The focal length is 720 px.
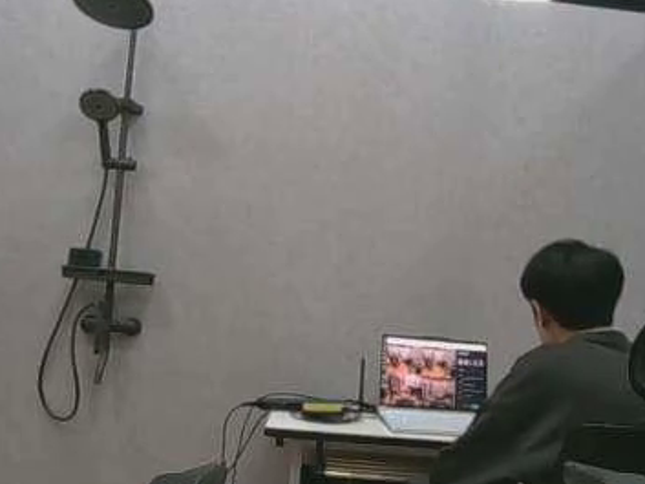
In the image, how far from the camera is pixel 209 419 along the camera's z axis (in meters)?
2.38

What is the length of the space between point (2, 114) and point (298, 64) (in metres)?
0.99

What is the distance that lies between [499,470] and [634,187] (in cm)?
148.6

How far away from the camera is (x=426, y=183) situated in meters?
2.44

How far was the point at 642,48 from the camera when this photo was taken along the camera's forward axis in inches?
97.48

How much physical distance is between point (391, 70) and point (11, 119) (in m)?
1.27

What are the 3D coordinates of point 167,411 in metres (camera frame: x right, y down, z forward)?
(-0.517, 0.570, 2.376)

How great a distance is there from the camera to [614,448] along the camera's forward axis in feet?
3.28

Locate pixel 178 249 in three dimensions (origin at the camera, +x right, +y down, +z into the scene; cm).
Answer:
(-47.7, 2.9, 241.9)

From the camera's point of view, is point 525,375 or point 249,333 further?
point 249,333

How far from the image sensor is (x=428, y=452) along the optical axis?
206.6 cm

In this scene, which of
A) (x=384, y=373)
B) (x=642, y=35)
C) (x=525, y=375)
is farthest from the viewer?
(x=642, y=35)

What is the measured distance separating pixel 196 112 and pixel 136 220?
0.41 metres

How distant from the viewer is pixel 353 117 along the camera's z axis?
2.46 meters

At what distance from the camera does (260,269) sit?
2415 millimetres

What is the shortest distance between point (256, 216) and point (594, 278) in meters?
1.29

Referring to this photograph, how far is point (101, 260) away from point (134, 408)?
501 mm

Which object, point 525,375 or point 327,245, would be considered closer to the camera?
point 525,375

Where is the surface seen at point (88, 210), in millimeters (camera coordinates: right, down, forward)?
(-769, -98, 2427)

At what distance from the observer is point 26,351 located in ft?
7.84

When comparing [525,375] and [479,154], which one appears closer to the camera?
[525,375]

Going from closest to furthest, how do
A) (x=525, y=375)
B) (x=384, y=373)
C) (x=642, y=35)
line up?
(x=525, y=375) < (x=384, y=373) < (x=642, y=35)

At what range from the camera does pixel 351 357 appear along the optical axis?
239.3 centimetres
